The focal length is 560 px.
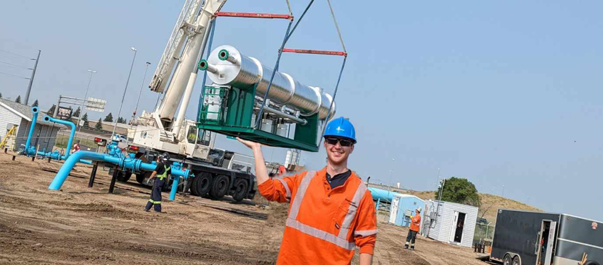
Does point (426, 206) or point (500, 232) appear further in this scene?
point (426, 206)

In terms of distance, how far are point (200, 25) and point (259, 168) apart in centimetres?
2179

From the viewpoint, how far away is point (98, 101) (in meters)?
57.0

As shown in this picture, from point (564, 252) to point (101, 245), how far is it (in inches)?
600

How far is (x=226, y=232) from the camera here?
14.8m

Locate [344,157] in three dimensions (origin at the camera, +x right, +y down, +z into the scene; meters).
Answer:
(0.28, 0.16, 3.63)

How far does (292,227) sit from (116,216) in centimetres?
1101

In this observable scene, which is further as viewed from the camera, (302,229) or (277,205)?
(277,205)

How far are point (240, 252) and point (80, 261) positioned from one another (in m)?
4.40

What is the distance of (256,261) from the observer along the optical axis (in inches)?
424

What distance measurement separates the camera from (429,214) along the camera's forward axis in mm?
36812

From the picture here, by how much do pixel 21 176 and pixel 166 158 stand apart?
5158 mm

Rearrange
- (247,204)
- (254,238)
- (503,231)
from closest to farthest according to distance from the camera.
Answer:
(254,238) → (503,231) → (247,204)

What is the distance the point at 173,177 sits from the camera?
68.9 feet

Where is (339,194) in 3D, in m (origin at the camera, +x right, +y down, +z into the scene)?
(0.24, 0.39, 3.50)

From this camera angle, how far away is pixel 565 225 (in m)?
18.6

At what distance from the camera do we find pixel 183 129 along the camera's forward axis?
25.2 metres

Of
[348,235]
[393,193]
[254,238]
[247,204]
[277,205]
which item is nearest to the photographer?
[348,235]

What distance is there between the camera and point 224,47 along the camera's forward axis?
603 inches

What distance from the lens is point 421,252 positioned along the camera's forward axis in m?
21.8

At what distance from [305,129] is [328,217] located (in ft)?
47.7

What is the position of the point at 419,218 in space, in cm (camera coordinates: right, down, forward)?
(466, 341, 2220)

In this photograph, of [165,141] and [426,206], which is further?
[426,206]
